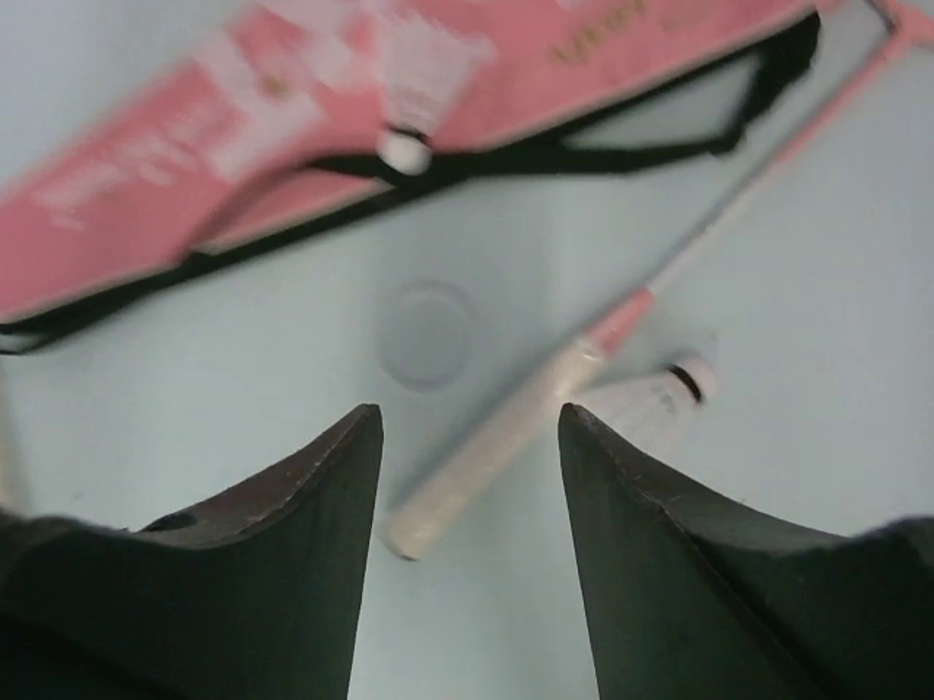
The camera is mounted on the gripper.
distance camera the bag
Use centimeters. Just the number.
37.2
Please work out how wide the racket handle @ (416, 525) is. Use centimeters. Just the number.
2.8
what is distance of the racket handle @ (416, 525) to the camera
Use centimeters. Just the number.
32.6
